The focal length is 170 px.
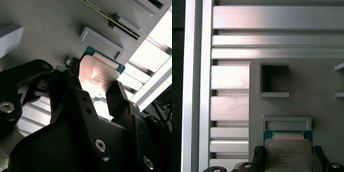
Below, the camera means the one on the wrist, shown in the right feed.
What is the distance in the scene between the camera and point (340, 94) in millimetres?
186

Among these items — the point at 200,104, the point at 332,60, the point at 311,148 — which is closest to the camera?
the point at 311,148

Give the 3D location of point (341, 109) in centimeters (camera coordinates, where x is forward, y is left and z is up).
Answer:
(20.2, -10.3, -2.9)

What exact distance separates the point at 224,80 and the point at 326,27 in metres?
0.151

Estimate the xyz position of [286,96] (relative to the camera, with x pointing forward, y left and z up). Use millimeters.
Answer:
(173, -29, -10)

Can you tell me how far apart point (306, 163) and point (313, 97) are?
8.5cm

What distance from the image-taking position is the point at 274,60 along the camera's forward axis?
0.591 ft

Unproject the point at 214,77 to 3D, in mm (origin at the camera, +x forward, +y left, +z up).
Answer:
(229, 56, 11)

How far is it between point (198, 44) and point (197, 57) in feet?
0.055

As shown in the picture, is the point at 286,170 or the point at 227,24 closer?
the point at 286,170

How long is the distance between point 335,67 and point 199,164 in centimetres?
21.1

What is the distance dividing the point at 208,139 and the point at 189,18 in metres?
0.160

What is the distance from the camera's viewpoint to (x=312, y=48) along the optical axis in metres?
0.216

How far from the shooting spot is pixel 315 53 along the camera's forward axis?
0.706ft

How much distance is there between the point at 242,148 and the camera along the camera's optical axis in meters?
0.220

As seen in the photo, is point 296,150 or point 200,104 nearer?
point 296,150

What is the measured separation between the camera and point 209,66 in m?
0.230

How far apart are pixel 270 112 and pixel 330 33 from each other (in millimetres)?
129

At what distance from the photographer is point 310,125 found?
0.193 meters

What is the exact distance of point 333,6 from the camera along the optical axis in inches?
8.49

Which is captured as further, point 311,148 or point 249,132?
point 249,132

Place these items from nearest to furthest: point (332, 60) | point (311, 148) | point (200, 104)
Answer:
point (311, 148), point (332, 60), point (200, 104)

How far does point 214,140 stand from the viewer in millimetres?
227
